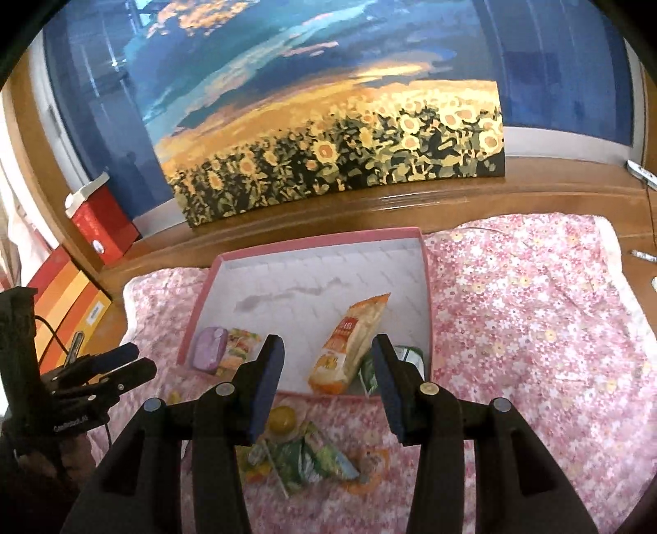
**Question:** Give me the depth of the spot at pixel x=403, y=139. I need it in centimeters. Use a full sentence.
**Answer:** Looking through the camera, the spot at pixel x=403, y=139 is about 24.7 cm away.

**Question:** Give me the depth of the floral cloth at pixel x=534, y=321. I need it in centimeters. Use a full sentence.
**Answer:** Looking through the camera, the floral cloth at pixel x=534, y=321 is about 18.3 cm away.

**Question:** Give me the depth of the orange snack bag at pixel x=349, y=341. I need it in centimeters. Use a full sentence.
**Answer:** Looking through the camera, the orange snack bag at pixel x=349, y=341 is about 20.6 cm away.

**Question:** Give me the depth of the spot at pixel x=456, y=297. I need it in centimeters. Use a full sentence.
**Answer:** Looking through the camera, the spot at pixel x=456, y=297 is about 23.3 cm away.

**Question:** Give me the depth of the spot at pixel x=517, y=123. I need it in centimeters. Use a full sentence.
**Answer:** Looking through the camera, the spot at pixel x=517, y=123 is about 24.2 cm away.

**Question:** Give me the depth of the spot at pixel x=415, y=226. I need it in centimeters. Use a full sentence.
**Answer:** Looking through the camera, the spot at pixel x=415, y=226 is about 28.0 cm away.

